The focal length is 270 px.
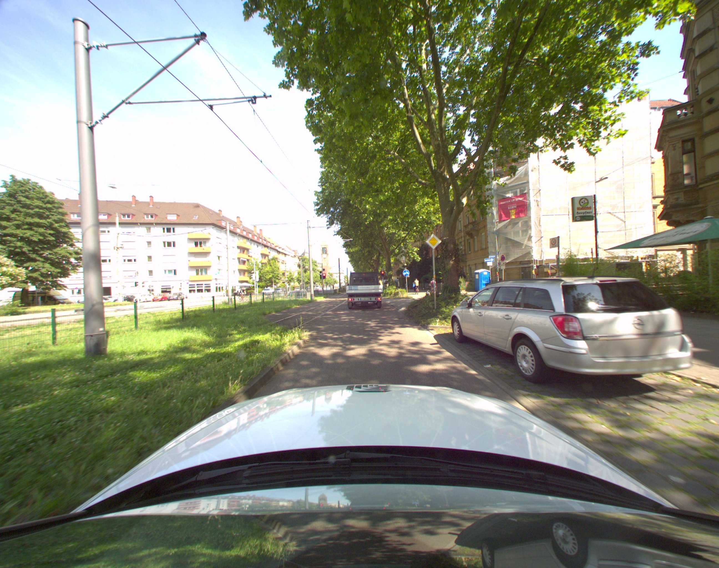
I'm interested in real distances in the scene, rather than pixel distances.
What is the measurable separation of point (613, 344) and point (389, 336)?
16.2ft

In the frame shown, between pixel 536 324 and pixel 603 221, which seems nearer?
pixel 536 324

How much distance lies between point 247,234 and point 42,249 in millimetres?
44167

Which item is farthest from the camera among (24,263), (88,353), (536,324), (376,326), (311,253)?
(24,263)

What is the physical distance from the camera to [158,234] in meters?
54.2

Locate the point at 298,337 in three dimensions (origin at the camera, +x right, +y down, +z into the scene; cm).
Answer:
(-173, 142, 702)

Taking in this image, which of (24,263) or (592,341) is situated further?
(24,263)

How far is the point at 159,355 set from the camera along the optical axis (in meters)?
5.92

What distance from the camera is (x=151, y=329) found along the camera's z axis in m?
9.75

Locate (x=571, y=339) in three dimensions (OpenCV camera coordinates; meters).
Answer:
(2.55, 0.69, 3.32)

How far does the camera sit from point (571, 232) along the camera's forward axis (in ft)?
80.8

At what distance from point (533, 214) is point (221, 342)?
2714 cm

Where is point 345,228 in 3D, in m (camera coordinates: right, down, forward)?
(-2.13, -6.02, 30.64)

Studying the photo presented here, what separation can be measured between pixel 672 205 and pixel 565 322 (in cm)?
1568

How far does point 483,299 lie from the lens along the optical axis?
5475 mm

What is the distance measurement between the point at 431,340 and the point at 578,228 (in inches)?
1085

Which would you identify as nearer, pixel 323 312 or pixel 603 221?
pixel 323 312

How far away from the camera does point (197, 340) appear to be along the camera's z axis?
7.33 meters

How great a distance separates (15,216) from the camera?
32.4m

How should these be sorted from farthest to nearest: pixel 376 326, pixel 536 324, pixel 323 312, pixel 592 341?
pixel 323 312 → pixel 376 326 → pixel 536 324 → pixel 592 341

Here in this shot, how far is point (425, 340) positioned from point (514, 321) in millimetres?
2924

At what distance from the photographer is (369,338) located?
7.38 m

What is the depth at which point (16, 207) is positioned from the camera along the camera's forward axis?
33027mm
